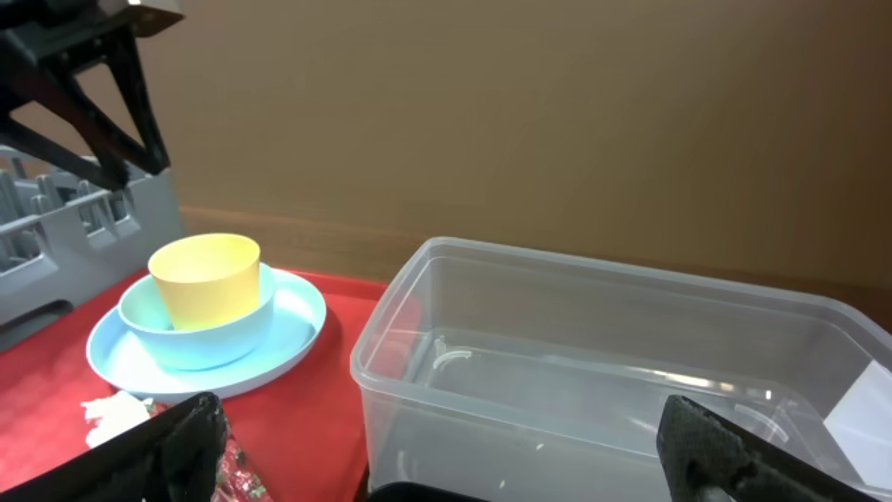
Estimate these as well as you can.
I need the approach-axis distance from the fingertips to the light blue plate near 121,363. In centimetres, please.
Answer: Around 20.7 centimeters forward.
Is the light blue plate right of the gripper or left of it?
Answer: I'd say left.
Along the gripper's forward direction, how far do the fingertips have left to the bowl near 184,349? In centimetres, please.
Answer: About 19.2 centimeters along the axis.
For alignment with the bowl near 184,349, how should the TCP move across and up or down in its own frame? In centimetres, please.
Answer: In the gripper's frame, pointing the fingers straight at the bowl near 184,349 calls for a shift of 18.7 centimeters to the left and 12.9 centimeters down.
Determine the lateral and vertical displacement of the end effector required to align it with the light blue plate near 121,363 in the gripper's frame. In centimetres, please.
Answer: Shift 25.1 centimeters to the left and 15.4 centimeters down.
